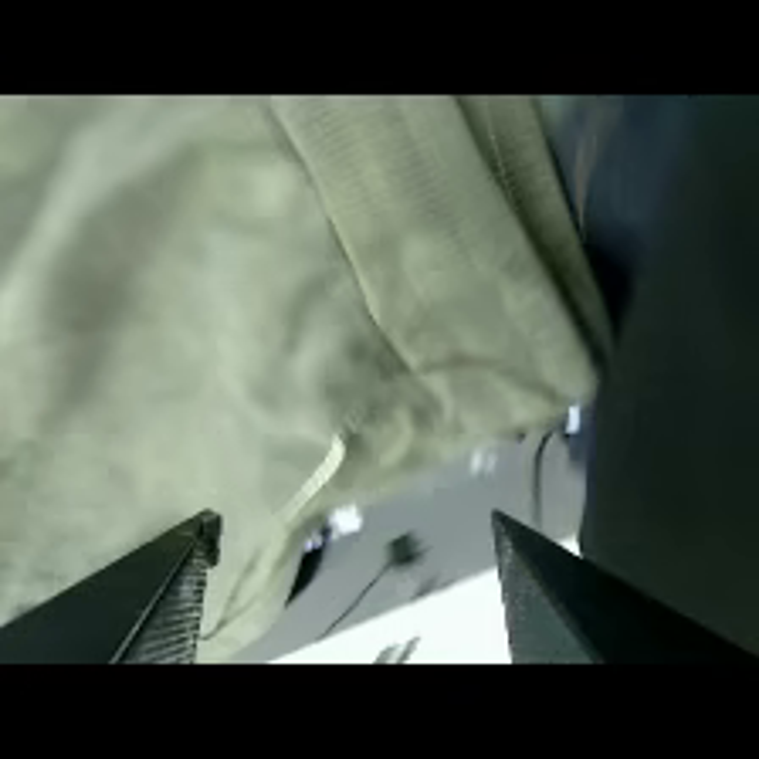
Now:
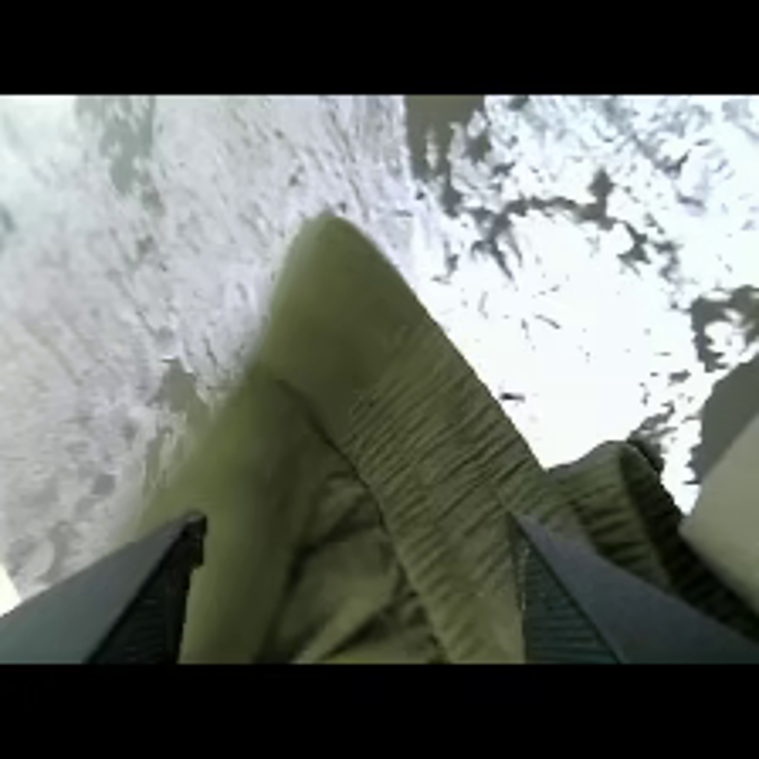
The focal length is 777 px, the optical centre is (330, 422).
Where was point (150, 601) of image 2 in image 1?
on the gripper
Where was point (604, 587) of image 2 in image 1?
on the gripper
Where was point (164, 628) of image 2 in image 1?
on the gripper
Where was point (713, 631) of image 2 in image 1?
on the gripper
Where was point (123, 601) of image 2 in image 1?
on the gripper
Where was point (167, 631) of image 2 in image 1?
on the gripper
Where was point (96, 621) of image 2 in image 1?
on the gripper
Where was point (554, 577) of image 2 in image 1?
on the gripper
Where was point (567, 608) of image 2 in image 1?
on the gripper
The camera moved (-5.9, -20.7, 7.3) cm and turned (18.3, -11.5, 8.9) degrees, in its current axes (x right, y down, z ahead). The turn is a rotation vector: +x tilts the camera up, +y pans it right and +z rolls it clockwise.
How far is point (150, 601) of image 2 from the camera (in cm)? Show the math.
In image 1: it moves with the camera, so can't triangulate
Depth by eye ≈ 13.8 cm
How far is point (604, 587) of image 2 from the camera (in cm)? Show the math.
In image 1: it moves with the camera, so can't triangulate
Depth by eye ≈ 12.7 cm
